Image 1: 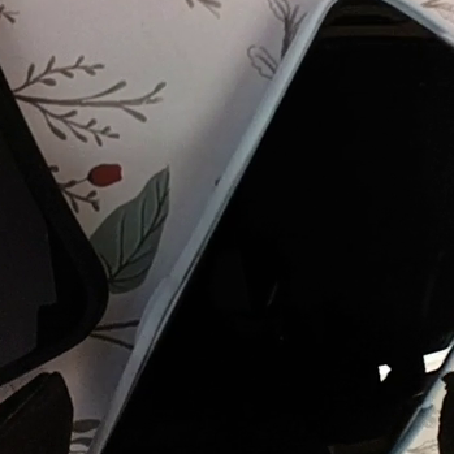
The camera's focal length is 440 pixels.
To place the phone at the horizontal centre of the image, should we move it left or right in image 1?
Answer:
left
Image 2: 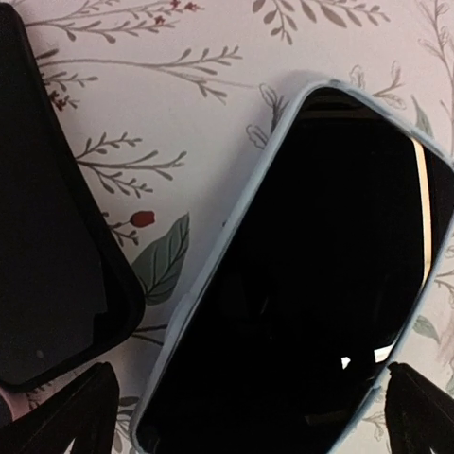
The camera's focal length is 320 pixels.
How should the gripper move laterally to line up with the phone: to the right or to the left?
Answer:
right
